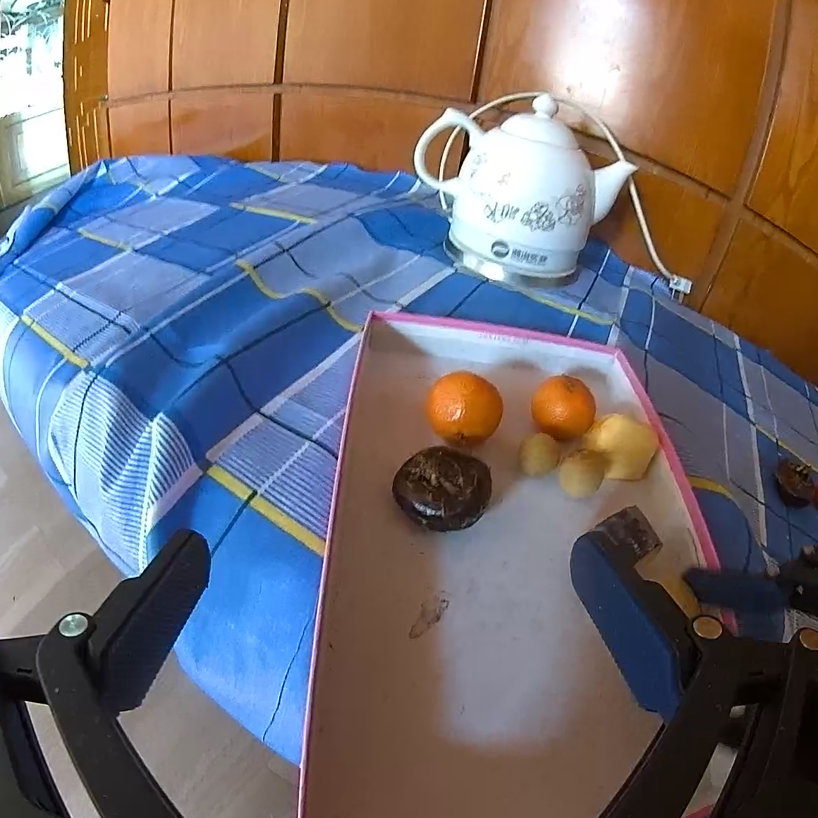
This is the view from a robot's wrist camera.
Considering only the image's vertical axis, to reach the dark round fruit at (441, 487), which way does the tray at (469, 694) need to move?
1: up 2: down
1
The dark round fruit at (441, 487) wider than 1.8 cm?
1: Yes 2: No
1
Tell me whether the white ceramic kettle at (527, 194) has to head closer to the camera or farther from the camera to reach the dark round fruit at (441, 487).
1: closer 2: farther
1
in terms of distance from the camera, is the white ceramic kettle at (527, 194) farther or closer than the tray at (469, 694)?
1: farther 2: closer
1
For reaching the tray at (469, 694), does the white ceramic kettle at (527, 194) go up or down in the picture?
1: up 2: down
2
